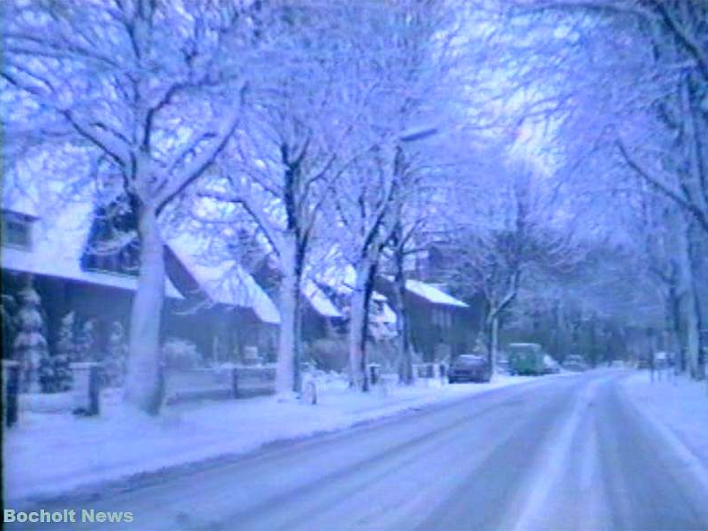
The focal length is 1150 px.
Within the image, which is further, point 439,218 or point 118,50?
point 439,218

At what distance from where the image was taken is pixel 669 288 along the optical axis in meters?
51.2

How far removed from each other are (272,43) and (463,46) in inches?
210

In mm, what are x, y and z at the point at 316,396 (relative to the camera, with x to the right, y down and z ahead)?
(-1058, 3690, 32251)

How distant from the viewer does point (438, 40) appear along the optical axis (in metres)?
27.1

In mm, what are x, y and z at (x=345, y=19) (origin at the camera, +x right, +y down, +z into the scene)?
(-156, -4766, 22235)

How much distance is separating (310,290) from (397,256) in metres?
5.71

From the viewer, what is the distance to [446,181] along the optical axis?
122 feet

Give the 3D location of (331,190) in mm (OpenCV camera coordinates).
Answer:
(-678, -2264, 34720)

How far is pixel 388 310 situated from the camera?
73.8 metres

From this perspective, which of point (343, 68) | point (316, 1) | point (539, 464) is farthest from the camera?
point (343, 68)

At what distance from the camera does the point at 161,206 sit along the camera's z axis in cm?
2171

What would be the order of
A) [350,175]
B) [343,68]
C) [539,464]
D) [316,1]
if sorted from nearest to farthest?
[539,464] → [316,1] → [343,68] → [350,175]

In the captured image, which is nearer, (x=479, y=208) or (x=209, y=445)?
(x=209, y=445)

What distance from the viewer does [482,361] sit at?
59430 mm

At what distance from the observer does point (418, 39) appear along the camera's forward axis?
89.4ft

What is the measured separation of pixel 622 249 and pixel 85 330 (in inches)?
909

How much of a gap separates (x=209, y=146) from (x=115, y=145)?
172 cm

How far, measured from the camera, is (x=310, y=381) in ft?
105

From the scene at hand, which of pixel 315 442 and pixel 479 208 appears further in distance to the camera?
pixel 479 208

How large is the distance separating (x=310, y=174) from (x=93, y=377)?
35.9ft

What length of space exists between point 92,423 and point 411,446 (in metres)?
5.68

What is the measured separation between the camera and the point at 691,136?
81.0 feet
